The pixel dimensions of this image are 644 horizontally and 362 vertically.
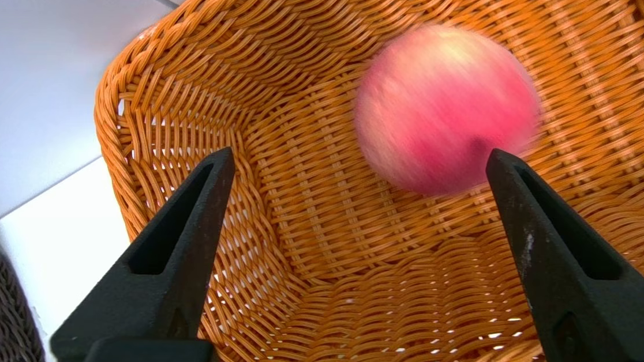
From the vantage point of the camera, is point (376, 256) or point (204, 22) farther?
point (376, 256)

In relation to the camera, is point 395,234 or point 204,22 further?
point 395,234

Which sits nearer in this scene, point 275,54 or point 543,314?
point 543,314

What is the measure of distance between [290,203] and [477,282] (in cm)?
12.3

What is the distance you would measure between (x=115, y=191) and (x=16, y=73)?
0.077 metres

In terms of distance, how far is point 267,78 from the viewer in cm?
22.9

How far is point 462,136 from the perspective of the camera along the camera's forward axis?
0.519 ft

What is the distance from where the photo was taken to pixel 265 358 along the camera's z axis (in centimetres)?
19.5

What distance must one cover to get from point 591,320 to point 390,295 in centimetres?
13.8

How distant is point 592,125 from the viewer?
0.609 feet

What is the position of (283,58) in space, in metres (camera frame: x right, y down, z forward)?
(-0.023, -0.071, 0.217)

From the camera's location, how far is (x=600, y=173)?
18.6cm

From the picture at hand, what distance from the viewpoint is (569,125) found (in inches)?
7.49

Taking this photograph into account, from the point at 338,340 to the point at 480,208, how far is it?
10.5cm

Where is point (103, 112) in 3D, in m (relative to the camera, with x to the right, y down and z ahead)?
(-0.116, -0.036, 0.197)

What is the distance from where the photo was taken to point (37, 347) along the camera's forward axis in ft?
1.141

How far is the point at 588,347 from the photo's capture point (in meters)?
0.066
